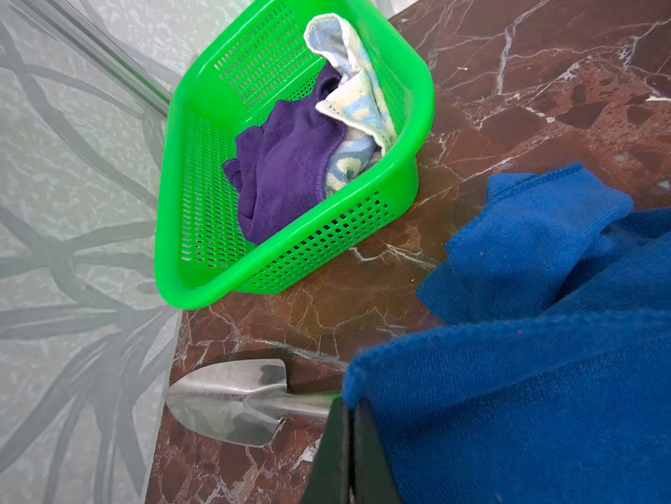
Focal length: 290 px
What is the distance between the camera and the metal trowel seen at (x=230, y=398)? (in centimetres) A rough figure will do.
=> Roughly 28 cm.
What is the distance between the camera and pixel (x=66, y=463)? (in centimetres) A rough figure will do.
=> Maybe 33 cm.
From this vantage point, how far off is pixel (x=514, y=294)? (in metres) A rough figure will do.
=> It's roughly 0.15 m from the lens.
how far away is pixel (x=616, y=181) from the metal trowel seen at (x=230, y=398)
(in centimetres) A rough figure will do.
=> Somewhere around 36 cm.
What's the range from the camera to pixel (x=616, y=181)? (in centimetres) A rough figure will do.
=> Close to 19 cm.
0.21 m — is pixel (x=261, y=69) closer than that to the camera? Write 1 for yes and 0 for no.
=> 0
